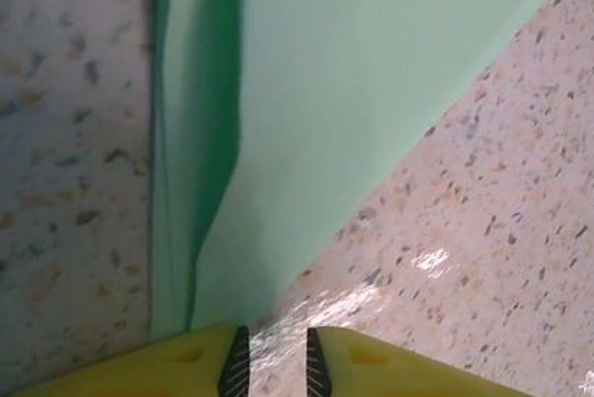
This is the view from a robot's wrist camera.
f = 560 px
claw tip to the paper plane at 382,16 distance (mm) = 57
